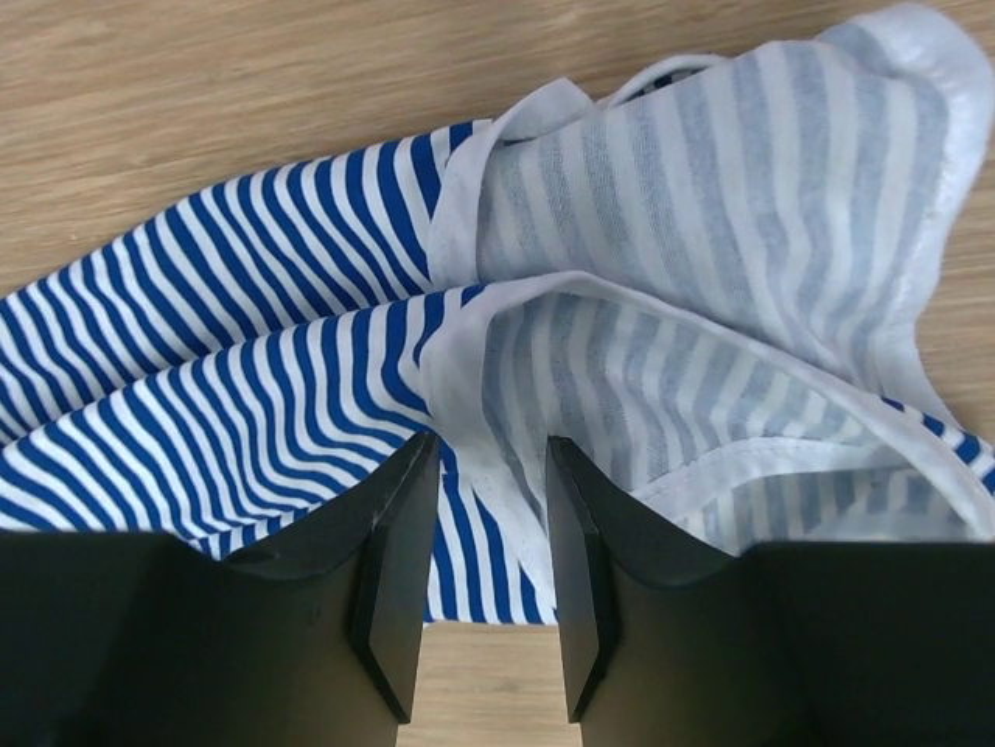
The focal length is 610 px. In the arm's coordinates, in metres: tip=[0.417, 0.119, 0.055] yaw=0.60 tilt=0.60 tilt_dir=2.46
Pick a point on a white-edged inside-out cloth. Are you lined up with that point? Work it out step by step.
White-edged inside-out cloth: pixel (700, 312)
Where the gripper would land if lowered vertically: (488, 446)
Error right in the picture ≈ 0.047 m
Error up in the picture ≈ 0.033 m
Picture right, in the arm's axes = (cos(yaw), sin(yaw)) = (cos(0.60), sin(0.60)) = (0.825, 0.565)
Picture up, in the arm's axes = (-sin(yaw), cos(yaw)) = (-0.565, 0.825)
Move = error right × picture right + error up × picture up = 0.047 × (0.825, 0.565) + 0.033 × (-0.565, 0.825) = (0.020, 0.054) m
Goal = tip + move = (0.417, 0.119) + (0.020, 0.054) = (0.437, 0.173) m
Length of the move = √(0.020² + 0.054²) = 0.058 m
Lined up (within 0.02 m)? 0.058 ≥ 0.02, so no
